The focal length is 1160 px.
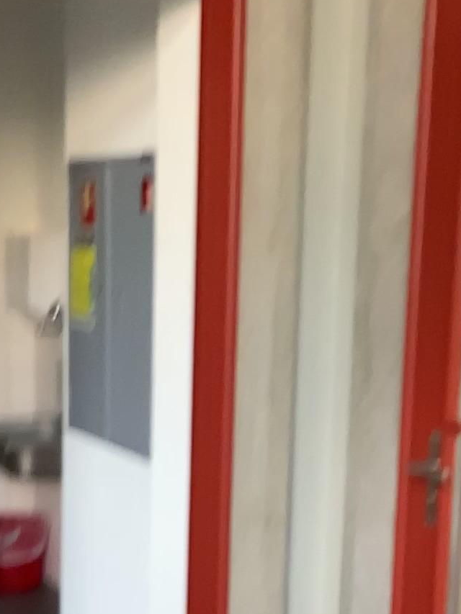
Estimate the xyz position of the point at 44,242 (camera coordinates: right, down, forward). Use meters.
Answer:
(-0.79, -0.27, 5.06)

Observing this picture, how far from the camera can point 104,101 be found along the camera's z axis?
3.74 meters

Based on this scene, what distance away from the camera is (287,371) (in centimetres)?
294

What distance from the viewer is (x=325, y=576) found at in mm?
2983

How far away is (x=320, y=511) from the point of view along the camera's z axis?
298cm

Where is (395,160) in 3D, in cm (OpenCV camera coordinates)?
(40, -35, 283)

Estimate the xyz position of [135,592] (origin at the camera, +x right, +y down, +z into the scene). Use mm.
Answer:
(-288, 862, 3467)

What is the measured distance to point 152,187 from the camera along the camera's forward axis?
3.36 meters

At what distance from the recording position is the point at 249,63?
2.86 meters

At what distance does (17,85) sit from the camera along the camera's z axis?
5.06 meters

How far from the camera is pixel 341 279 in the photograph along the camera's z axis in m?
2.95

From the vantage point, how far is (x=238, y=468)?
2.90m
